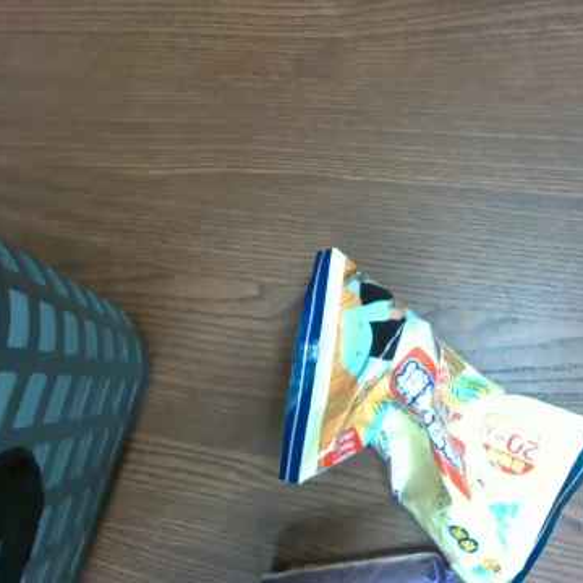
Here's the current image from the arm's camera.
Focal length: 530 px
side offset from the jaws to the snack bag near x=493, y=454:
right 11.2 cm
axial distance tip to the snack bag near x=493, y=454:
17.0 cm
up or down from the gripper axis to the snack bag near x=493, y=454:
down
